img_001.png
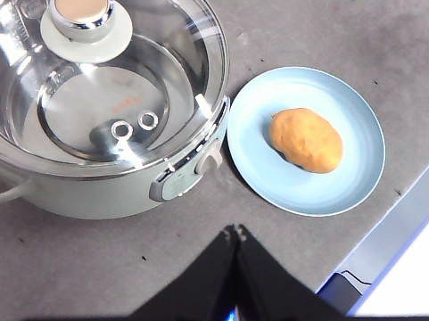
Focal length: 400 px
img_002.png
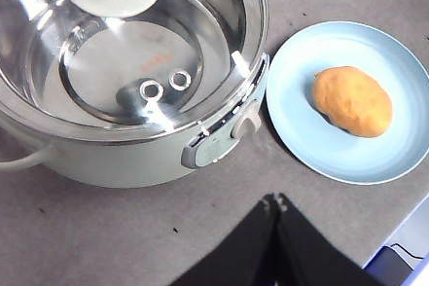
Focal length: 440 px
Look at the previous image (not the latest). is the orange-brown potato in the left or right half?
Right.
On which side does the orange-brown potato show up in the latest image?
Right.
